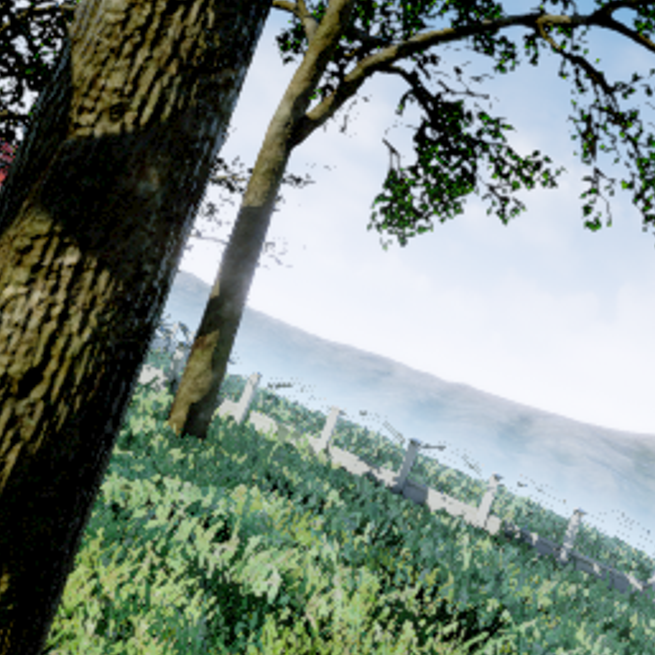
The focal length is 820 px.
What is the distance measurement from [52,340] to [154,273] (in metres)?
0.50

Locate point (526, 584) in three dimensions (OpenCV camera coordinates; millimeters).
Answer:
(4651, 5840, 19520)

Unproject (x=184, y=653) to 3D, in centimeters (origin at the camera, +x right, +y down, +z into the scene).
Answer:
(-133, 304, 825)

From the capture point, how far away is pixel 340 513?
19753 mm

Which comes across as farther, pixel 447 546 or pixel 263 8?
pixel 447 546

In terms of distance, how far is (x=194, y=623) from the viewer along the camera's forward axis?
365 inches

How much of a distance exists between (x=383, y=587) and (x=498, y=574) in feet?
20.3

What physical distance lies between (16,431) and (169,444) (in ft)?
55.6

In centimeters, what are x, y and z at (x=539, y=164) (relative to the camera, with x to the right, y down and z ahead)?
(758, -591, 2830)

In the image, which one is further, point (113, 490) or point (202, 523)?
point (113, 490)

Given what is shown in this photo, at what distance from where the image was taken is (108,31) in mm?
3386

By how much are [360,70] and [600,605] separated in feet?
52.1

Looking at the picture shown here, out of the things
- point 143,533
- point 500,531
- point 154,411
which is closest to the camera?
point 143,533

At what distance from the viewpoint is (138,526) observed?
37.9ft

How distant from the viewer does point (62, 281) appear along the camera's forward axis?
3.44 meters

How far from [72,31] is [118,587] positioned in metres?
6.56

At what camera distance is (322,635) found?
10648mm

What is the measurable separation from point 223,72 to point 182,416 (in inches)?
780

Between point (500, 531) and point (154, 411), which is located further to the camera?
point (500, 531)

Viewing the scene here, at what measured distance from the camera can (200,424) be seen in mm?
22875

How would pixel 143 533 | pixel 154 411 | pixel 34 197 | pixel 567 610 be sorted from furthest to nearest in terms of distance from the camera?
1. pixel 154 411
2. pixel 567 610
3. pixel 143 533
4. pixel 34 197

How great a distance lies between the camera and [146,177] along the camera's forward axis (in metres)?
3.46

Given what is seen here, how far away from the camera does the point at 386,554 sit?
54.8ft
